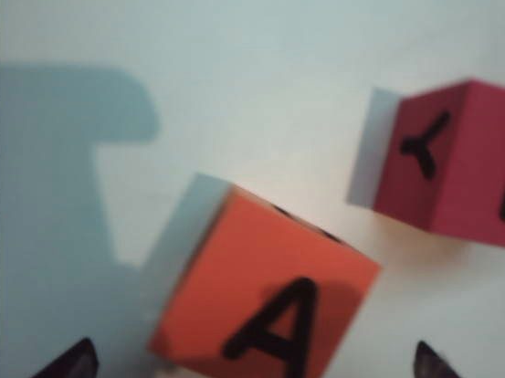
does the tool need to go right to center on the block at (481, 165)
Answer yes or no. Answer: Yes
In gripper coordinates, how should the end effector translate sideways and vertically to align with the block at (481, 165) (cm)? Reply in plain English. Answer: The sideways and vertical offset from the gripper's axis to the block at (481, 165) is 6.9 centimeters right and 2.2 centimeters up.
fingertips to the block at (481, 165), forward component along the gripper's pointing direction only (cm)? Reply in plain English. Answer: Projected onto the approach axis, the distance from the fingertips to the block at (481, 165) comes to 5.6 centimeters.
